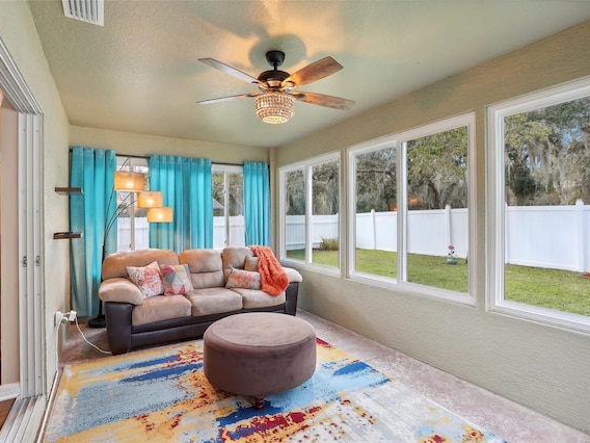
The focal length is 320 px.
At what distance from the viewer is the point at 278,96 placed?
2203mm

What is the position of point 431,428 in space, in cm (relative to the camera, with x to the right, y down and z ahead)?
(86, 130, 202)

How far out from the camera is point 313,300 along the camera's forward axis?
4.45 meters

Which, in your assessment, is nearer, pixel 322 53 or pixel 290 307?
pixel 322 53

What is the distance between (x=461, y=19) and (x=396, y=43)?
0.41 meters

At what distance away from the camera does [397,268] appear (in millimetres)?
3326

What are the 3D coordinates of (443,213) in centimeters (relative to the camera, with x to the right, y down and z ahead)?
(138, -7, 300)

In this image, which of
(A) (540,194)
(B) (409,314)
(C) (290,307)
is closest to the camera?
(A) (540,194)

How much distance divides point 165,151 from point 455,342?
4.33 meters

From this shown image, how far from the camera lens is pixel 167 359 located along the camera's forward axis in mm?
3002

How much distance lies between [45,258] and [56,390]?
1061 millimetres

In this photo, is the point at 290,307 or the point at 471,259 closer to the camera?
the point at 471,259

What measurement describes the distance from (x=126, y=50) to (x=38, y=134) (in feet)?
2.73

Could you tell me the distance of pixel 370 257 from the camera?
149 inches

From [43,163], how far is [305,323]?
2267mm

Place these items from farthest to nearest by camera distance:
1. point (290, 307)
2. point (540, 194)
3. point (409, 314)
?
1. point (290, 307)
2. point (409, 314)
3. point (540, 194)

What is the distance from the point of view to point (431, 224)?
310 centimetres

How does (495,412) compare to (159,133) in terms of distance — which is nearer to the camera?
(495,412)

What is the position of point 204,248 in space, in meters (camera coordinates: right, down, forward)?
(-1.36, 0.40, 4.83)

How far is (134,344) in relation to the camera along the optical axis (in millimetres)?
3170

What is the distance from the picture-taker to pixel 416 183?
129 inches

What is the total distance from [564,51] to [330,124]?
2399 mm

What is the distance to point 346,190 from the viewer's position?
3.98 m
